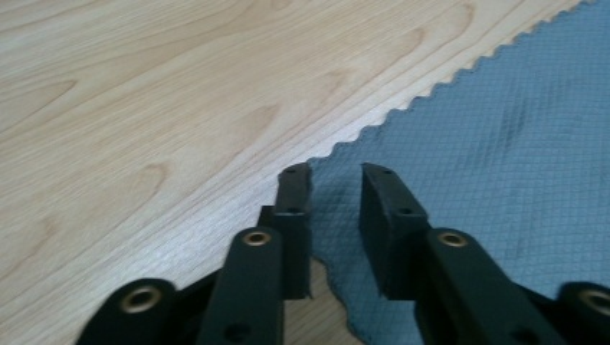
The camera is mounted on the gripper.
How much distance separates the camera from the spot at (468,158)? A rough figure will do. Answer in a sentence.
The distance between the lens and the spot at (468,158) is 5 inches.

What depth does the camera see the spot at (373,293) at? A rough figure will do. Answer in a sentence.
The image puts the spot at (373,293) at a depth of 4 inches.

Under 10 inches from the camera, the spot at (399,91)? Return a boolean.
true

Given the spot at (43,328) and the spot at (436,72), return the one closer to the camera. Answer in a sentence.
Of the spot at (43,328) and the spot at (436,72), nearest the camera position is the spot at (43,328).

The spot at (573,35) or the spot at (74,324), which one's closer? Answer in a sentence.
The spot at (74,324) and the spot at (573,35) differ in depth, and the closer of them is the spot at (74,324).

